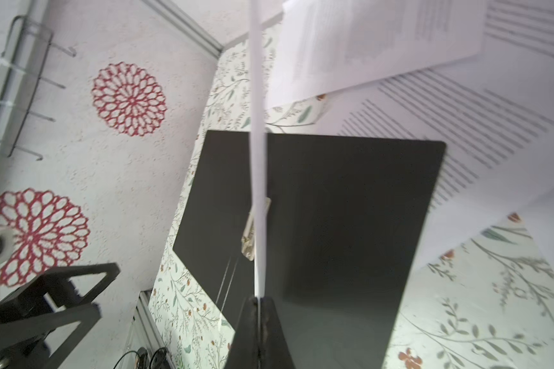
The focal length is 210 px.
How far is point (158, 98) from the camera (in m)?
0.601
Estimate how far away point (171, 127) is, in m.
0.635
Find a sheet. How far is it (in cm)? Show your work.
Location: (348, 43)
Endpoints: (277, 53), (475, 53)
Apparent span = 475 - 277 = 198 px
Actual span ≈ 30.1 cm
Distance from the camera = focal length · actual span / apparent span = 210 · 30.1 / 198 = 31.9 cm
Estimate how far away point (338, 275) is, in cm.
24.6
